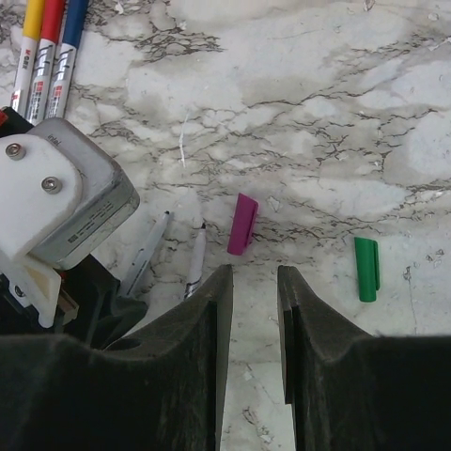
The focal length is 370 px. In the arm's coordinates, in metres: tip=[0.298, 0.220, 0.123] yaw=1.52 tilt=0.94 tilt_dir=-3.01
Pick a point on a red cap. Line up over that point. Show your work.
Red cap: at (50, 16)
Spot straight below the gripper: (297, 258)
Error right in the image ~ -0.185 m
Error up in the image ~ 0.185 m
Image right, in the arm's axes = (cos(yaw), sin(yaw)) = (cos(1.52), sin(1.52)) = (0.051, 0.999)
Image up, in the arm's axes = (-sin(yaw), cos(yaw)) = (-0.999, 0.051)
Move = error right * image right + error up * image up = -0.185 * (0.051, 0.999) + 0.185 * (-0.999, 0.051) = (-0.194, -0.175) m
New position = tip + move = (0.298, 0.220) + (-0.194, -0.175) = (0.104, 0.045) m
Distance to move = sqrt((-0.194)**2 + (-0.175)**2) = 0.261 m
Lined up already (within 0.02 m)? 0.261 >= 0.02, so no
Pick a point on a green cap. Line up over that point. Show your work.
Green cap: at (367, 251)
Spot straight below the gripper: (297, 258)
Error right in the image ~ 0.047 m
Error up in the image ~ 0.005 m
Image right, in the arm's axes = (cos(yaw), sin(yaw)) = (cos(1.52), sin(1.52)) = (0.051, 0.999)
Image up, in the arm's axes = (-sin(yaw), cos(yaw)) = (-0.999, 0.051)
Move = error right * image right + error up * image up = 0.047 * (0.051, 0.999) + 0.005 * (-0.999, 0.051) = (-0.003, 0.047) m
New position = tip + move = (0.298, 0.220) + (-0.003, 0.047) = (0.295, 0.267) m
Distance to move = sqrt((-0.003)**2 + 0.047**2) = 0.047 m
Lined up already (within 0.02 m)? 0.047 >= 0.02, so no
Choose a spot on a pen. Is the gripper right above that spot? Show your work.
Pen: at (60, 80)
Spot straight below the gripper: (297, 258)
Error right in the image ~ -0.178 m
Error up in the image ~ 0.136 m
Image right, in the arm's axes = (cos(yaw), sin(yaw)) = (cos(1.52), sin(1.52)) = (0.051, 0.999)
Image up, in the arm's axes = (-sin(yaw), cos(yaw)) = (-0.999, 0.051)
Move = error right * image right + error up * image up = -0.178 * (0.051, 0.999) + 0.136 * (-0.999, 0.051) = (-0.145, -0.171) m
New position = tip + move = (0.298, 0.220) + (-0.145, -0.171) = (0.153, 0.049) m
Distance to move = sqrt((-0.145)**2 + (-0.171)**2) = 0.224 m
Lined up (within 0.02 m)? 0.224 >= 0.02, so no
